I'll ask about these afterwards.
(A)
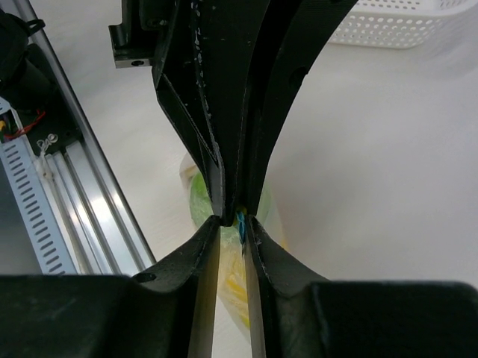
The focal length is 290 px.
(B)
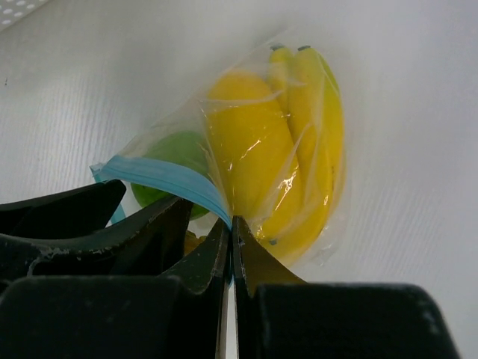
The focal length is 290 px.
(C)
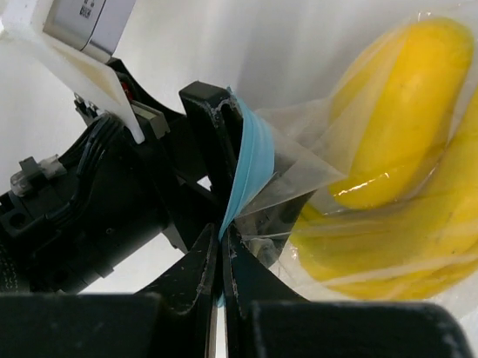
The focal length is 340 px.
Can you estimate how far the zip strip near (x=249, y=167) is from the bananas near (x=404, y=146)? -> 11.4 centimetres.
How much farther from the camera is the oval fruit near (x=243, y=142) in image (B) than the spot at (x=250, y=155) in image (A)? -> 6.9 centimetres.
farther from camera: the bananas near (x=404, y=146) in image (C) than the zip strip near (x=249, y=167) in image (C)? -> Yes.
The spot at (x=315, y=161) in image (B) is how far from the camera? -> 21.0 centimetres.
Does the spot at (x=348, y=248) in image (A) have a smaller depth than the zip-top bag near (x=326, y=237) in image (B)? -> No.
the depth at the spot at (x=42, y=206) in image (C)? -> 14.1 centimetres.
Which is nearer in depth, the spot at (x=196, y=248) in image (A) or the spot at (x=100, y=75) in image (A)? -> The spot at (x=196, y=248) in image (A).
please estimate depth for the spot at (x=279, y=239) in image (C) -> 17.6 centimetres.
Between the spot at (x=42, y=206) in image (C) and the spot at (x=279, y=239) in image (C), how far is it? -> 11.1 centimetres.
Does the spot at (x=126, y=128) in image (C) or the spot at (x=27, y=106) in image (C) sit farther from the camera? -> The spot at (x=27, y=106) in image (C).
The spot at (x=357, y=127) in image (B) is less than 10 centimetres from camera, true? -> No.
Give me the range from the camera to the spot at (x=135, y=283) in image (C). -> 32.3 centimetres.
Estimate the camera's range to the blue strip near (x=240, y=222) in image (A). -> 14.6 centimetres.
